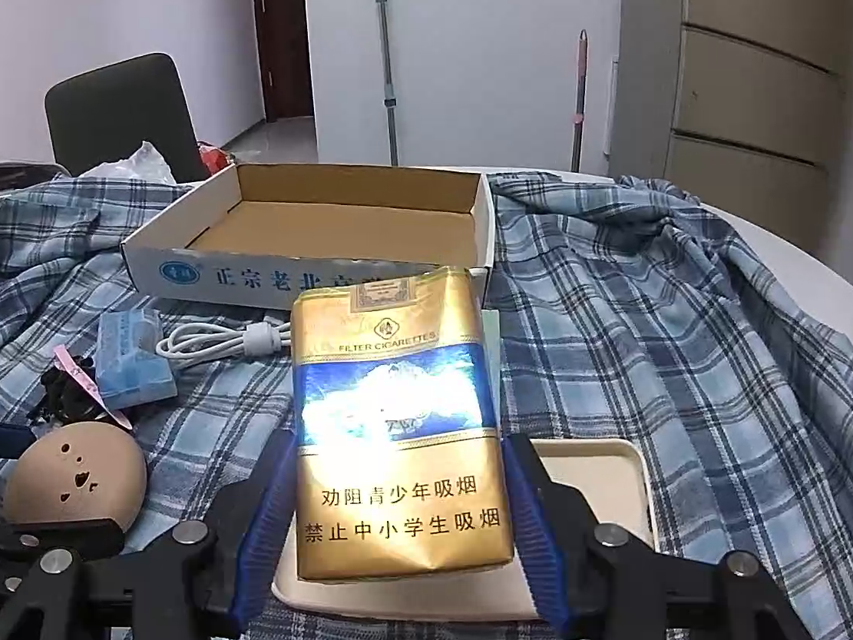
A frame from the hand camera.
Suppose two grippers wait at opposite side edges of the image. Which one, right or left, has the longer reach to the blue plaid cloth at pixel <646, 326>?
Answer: Left
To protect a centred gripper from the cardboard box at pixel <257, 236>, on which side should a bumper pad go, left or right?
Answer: Left
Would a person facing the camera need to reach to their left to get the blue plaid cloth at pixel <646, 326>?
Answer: Yes
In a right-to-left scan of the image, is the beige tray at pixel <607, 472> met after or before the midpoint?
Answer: Before
